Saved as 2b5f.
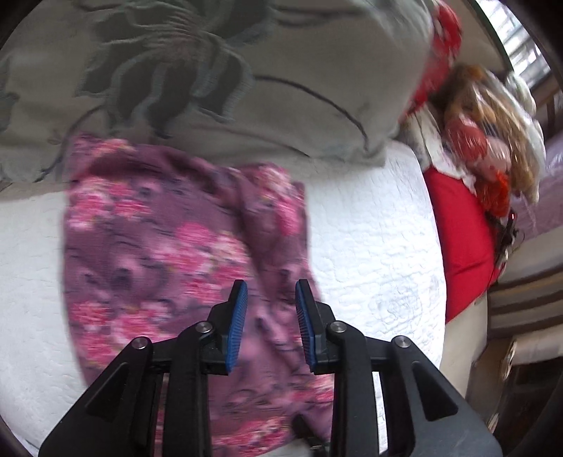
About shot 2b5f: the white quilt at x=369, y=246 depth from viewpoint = 0.249 m
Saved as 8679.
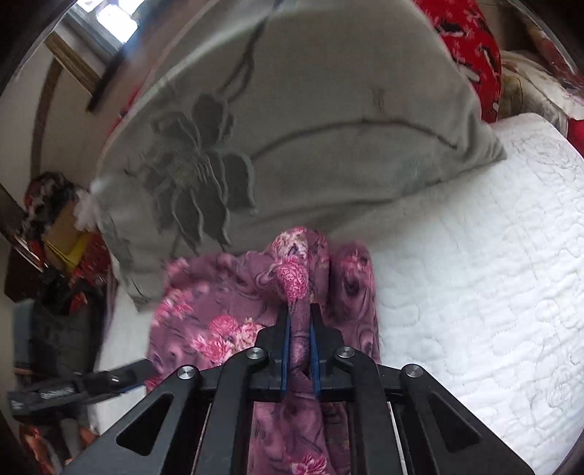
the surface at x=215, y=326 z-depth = 0.148 m
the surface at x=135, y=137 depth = 0.195 m
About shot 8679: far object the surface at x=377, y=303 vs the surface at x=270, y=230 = the surface at x=270, y=230
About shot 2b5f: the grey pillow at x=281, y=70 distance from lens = 0.138 m
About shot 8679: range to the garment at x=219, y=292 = 0.170 m
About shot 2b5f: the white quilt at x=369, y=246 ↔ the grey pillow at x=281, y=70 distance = 0.215 m
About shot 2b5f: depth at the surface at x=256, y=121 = 0.176 m
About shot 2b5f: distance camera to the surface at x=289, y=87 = 0.152 m
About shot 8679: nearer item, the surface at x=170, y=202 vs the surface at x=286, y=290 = the surface at x=286, y=290
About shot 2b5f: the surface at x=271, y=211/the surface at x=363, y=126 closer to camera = the surface at x=271, y=211
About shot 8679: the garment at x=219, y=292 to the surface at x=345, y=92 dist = 0.180 m
